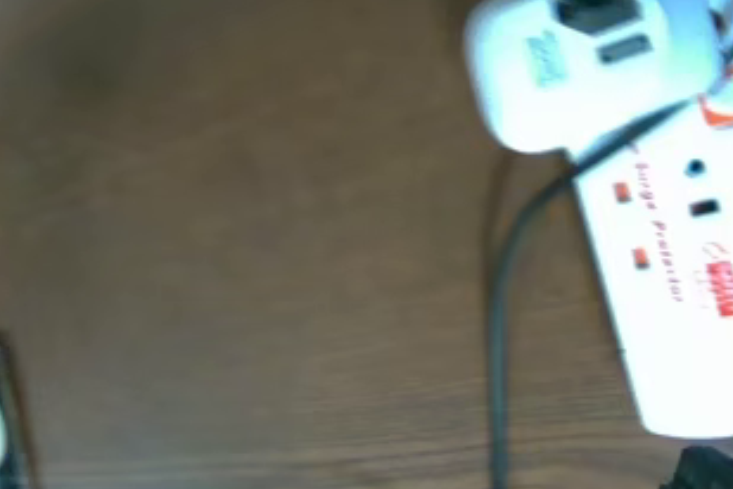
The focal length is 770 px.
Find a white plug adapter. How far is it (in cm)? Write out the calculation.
Pixel: (584, 67)
Opposite edges: (478, 91), (712, 23)
Span in the image = √((712 - 478)² + (91 - 23)²) = 244 px
Physical span ≈ 6.8 cm
Distance from the camera = focal length × physical span / span in the image = 770 × 6.8 / 244 = 21.5 cm
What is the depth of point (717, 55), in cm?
21.7
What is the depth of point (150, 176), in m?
0.39
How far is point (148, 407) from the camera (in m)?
0.40
